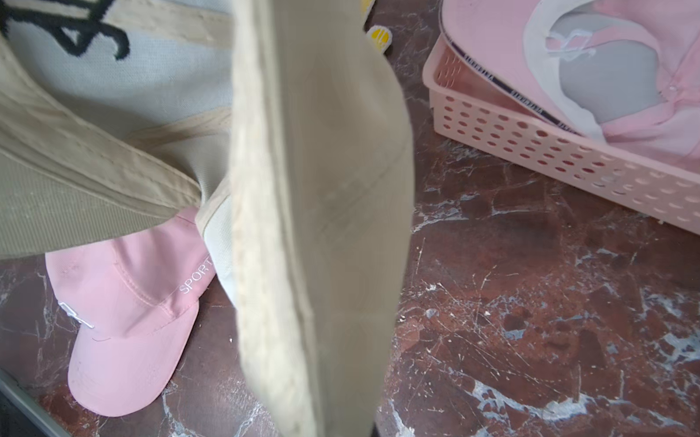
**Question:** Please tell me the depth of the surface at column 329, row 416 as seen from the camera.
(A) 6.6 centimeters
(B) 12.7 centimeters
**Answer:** (A)

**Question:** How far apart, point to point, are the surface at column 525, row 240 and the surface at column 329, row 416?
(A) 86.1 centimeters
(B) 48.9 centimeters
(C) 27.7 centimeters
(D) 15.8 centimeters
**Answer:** (C)

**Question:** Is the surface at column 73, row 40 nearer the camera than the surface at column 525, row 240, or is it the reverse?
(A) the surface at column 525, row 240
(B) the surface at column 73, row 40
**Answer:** (B)

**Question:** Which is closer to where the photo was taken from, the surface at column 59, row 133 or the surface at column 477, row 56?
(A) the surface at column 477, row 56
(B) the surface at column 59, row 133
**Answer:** (B)

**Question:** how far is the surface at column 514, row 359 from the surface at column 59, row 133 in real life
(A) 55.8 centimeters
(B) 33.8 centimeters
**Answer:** (B)

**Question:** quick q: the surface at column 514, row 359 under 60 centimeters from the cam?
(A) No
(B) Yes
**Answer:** (B)

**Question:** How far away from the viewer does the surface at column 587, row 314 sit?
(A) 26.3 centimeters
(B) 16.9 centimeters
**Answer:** (A)

